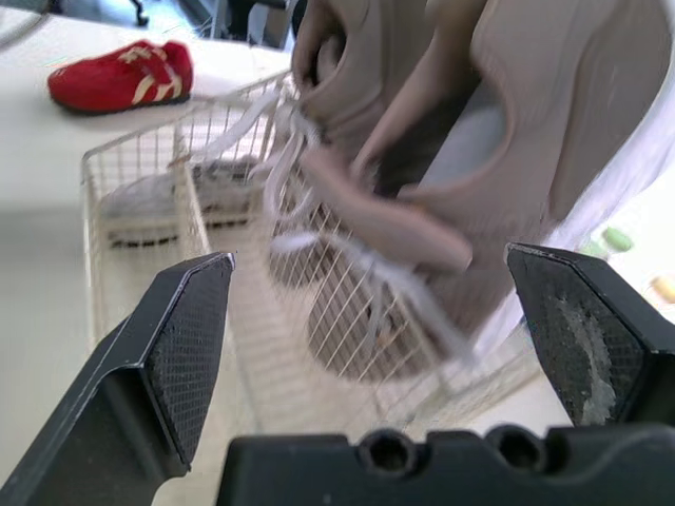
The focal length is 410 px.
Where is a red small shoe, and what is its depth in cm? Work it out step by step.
Pixel: (143, 74)
Edge pixels: (116, 50), (125, 110)
Apparent size = √((125 − 116)² + (110 − 50)²) = 61 px
Actual size ≈ 6.7 cm
Depth = focal length × actual size / apparent size = 410 × 6.7 / 61 = 45.0 cm
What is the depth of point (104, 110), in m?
0.45
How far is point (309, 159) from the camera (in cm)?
18.2
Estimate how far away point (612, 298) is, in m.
0.07
